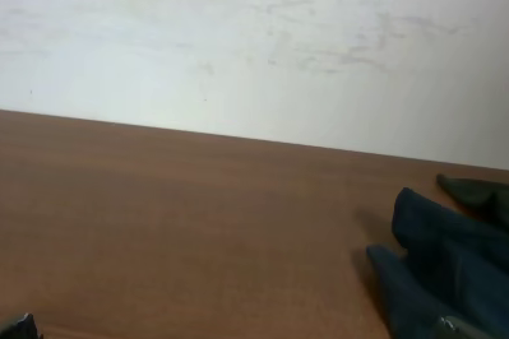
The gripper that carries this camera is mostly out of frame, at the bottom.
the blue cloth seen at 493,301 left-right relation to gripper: right
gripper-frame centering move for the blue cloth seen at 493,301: right: 7.8 inches, then down: 5.5 inches
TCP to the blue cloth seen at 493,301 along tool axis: 7.0 inches
